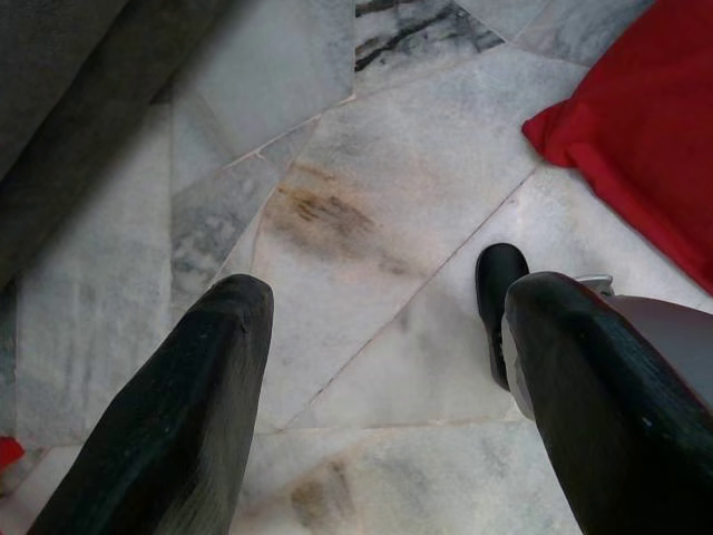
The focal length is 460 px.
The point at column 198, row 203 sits 0.694 m from the camera.
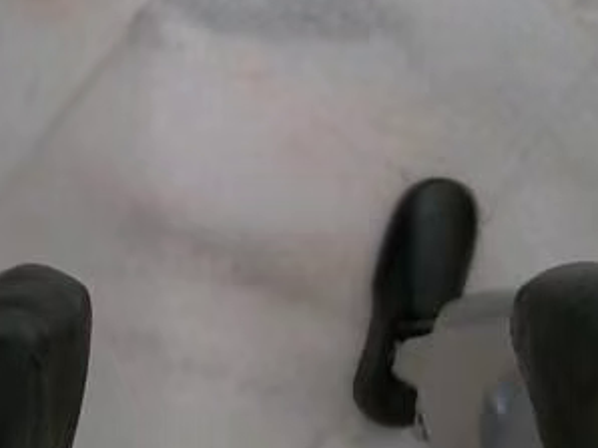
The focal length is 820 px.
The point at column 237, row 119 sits 0.640 m from the camera.
